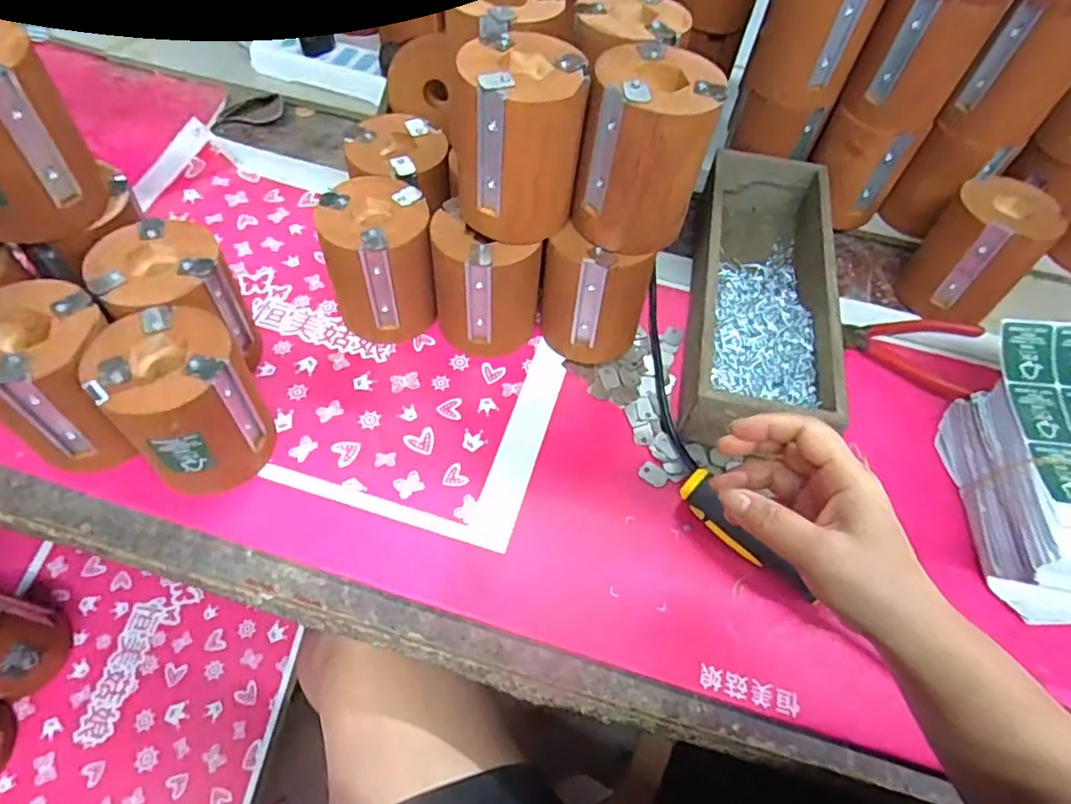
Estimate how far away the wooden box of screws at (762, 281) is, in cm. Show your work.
Edges: (729, 149), (749, 415)
Real span ≈ 22.0 cm
Span in pixels = √((749 − 729)² + (415 − 149)²) = 267 px
Focal length ≈ 610 px
Distance from the camera = focal length × real span ÷ span in pixels = 610 × 22.0 ÷ 267 = 50.3 cm
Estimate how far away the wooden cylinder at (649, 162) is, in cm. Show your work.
Edges: (662, 43), (629, 256)
Real span ≈ 13.9 cm
Span in pixels = √((662 − 629)² + (256 − 43)²) = 216 px
Distance from the camera = focal length × real span ÷ span in pixels = 610 × 13.9 ÷ 216 = 39.3 cm
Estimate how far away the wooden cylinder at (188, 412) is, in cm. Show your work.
Edges: (115, 320), (256, 474)
Real span ≈ 13.2 cm
Span in pixels = √((256 − 115)² + (474 − 320)²) = 209 px
Distance from the camera = focal length × real span ÷ span in pixels = 610 × 13.2 ÷ 209 = 38.5 cm
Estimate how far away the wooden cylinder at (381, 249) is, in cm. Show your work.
Edges: (376, 176), (376, 343)
Real span ≈ 12.6 cm
Span in pixels = 343 − 176 = 167 px
Distance from the camera = focal length × real span ÷ span in pixels = 610 × 12.6 ÷ 167 = 46.0 cm
